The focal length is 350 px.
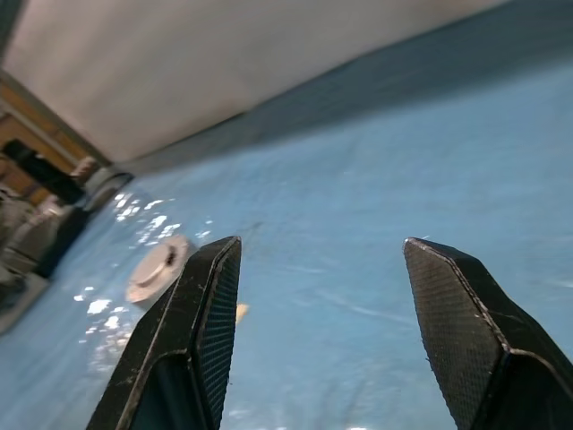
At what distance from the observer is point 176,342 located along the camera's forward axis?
0.201 feet

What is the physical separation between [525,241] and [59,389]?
1.751 ft

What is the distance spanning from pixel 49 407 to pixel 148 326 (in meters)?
0.500

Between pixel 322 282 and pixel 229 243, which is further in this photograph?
pixel 322 282

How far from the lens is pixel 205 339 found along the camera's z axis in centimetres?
6.5

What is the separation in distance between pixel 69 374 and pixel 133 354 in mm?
507

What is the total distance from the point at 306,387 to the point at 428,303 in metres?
0.169

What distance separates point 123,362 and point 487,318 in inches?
2.58

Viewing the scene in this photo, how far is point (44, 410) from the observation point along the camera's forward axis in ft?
1.429

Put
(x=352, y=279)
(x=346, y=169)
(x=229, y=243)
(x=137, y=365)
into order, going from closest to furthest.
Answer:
(x=137, y=365) → (x=229, y=243) → (x=352, y=279) → (x=346, y=169)

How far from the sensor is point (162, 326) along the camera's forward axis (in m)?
0.065

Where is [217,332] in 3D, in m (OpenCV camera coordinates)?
(-0.014, 0.024, 0.074)

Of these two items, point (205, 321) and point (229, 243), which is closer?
point (205, 321)

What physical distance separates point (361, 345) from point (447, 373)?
15.8 centimetres

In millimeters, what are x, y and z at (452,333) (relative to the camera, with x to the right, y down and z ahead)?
(36, 25, 75)

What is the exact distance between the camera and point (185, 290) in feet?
0.236

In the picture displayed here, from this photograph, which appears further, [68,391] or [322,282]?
[68,391]

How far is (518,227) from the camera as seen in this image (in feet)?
0.710

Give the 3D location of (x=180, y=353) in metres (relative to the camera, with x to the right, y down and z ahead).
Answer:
(-0.017, 0.023, 0.059)

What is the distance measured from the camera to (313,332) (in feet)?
0.840

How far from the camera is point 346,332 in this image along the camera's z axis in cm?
23.9

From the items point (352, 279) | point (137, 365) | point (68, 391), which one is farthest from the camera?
point (68, 391)

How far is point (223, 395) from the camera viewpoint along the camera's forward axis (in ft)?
0.255
